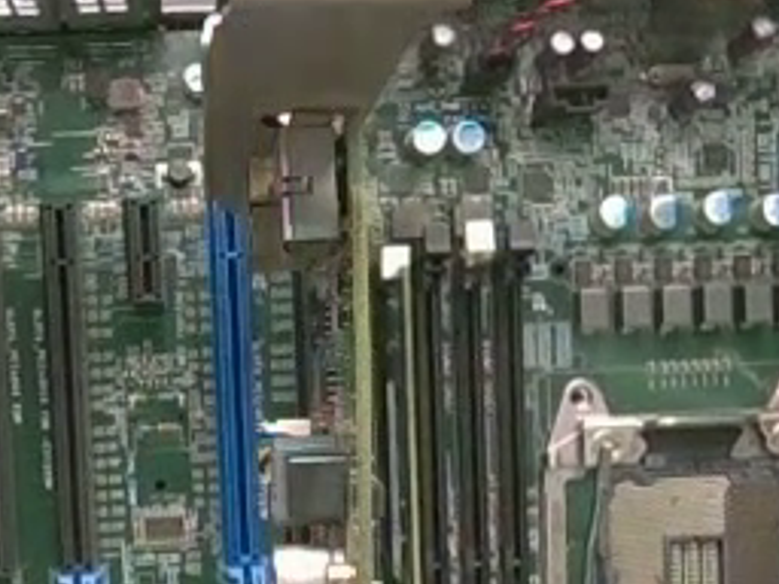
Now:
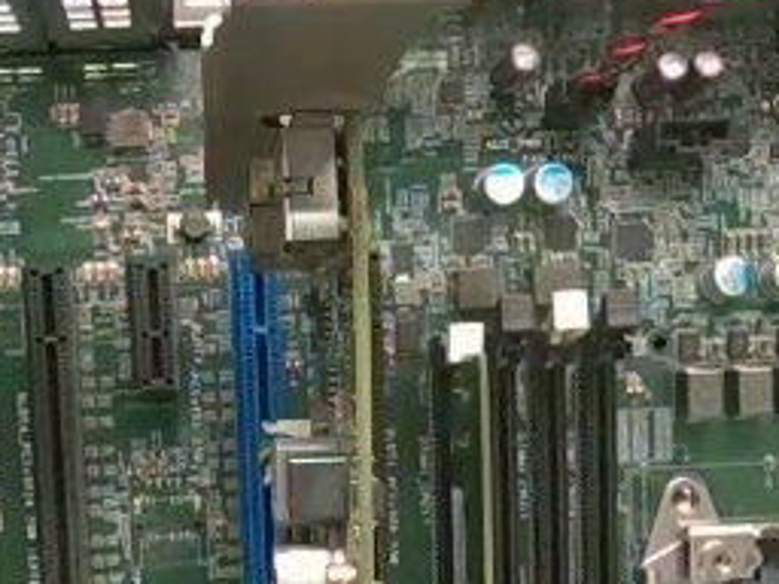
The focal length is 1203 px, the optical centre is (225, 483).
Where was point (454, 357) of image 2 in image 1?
[387, 275]
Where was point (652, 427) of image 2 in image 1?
[554, 338]
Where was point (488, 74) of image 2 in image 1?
[416, 50]
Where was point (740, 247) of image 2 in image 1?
[624, 191]
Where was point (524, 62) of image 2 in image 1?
[443, 39]
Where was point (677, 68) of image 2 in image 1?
[567, 44]
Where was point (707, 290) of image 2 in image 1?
[596, 225]
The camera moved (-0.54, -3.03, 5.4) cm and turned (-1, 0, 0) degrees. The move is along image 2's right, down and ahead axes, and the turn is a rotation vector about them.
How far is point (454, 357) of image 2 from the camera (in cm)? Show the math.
In image 1: (387, 275)
Lens distortion: small
With the camera's turn undone = (387, 275) rotated by (1, 0, 0) degrees = (388, 253)
Parallax in y = 253 − 357 = -104 px
Pixels from centre = 253 − 483 = -230 px
Depth = (focal length × move down − pixels from centre × move ahead) / parallax = (1203 × (-3.03) − (-230) × 5.4) / (-104) = (-3645.09 − (-1242)) / (-104) = -2403.09 / (-104) = 23.1 cm
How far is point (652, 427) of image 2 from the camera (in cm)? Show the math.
In image 1: (554, 338)
Lens distortion: small
With the camera's turn undone = (554, 338) rotated by (1, 0, 0) degrees = (555, 317)
Parallax in y = 317 − 427 = -110 px
Pixels from centre = 317 − 483 = -166 px
Depth = (focal length × move down − pixels from centre × move ahead) / parallax = (1203 × (-3.03) − (-166) × 5.4) / (-110) = (-3645.09 − (-896.4)) / (-110) = -2748.69 / (-110) = 25.0 cm
